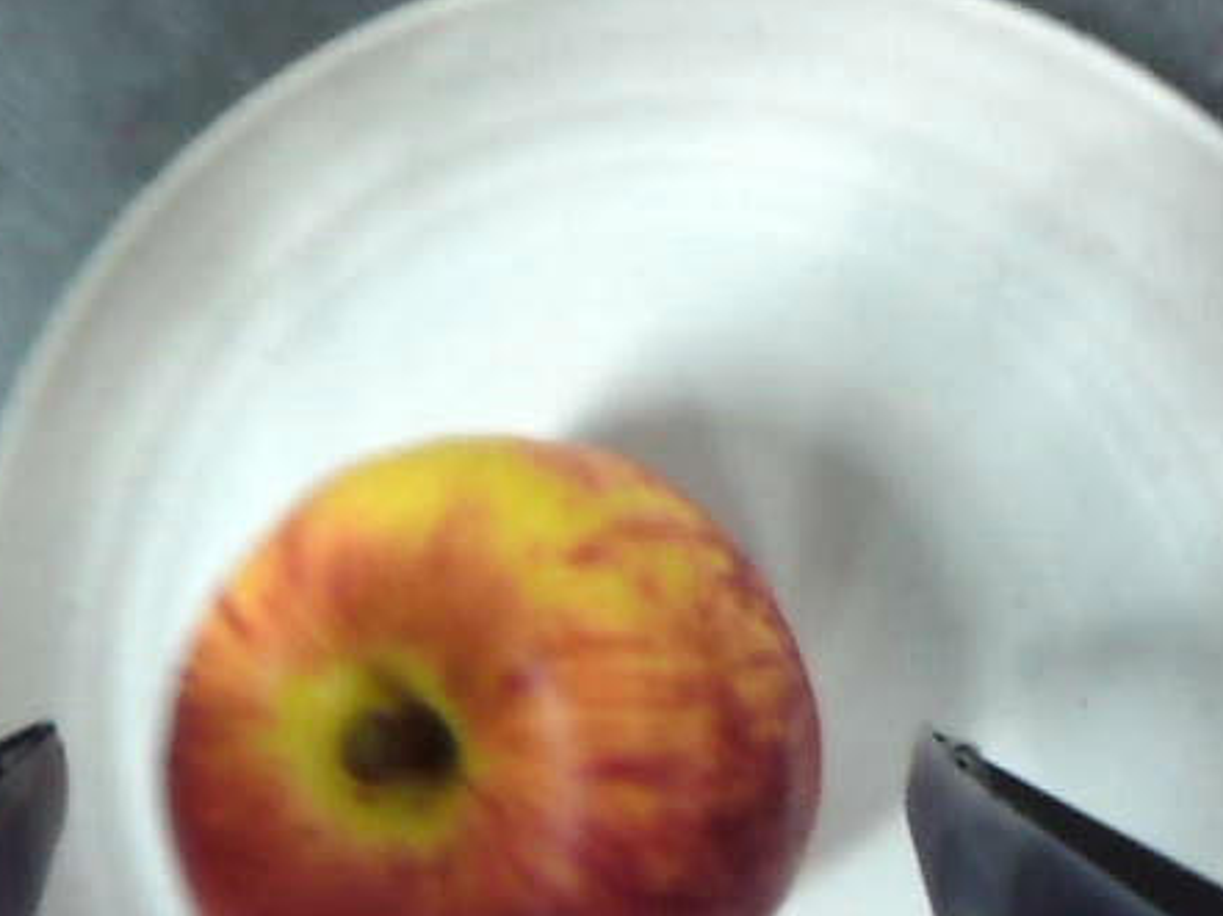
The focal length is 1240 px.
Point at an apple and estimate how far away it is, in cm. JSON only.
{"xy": [493, 767], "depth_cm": 11.8}
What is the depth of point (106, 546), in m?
0.21
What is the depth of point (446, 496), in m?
0.12
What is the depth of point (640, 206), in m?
0.18
